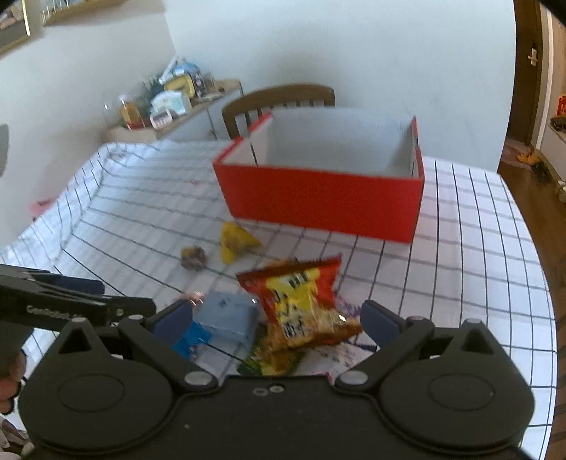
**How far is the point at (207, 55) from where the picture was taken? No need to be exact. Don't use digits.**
Forty-two inches

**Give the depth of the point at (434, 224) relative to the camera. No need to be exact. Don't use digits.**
Fourteen inches

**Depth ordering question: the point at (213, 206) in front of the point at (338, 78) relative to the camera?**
Yes

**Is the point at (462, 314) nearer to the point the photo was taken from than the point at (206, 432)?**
No

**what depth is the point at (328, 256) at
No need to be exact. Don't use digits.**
Fourteen inches

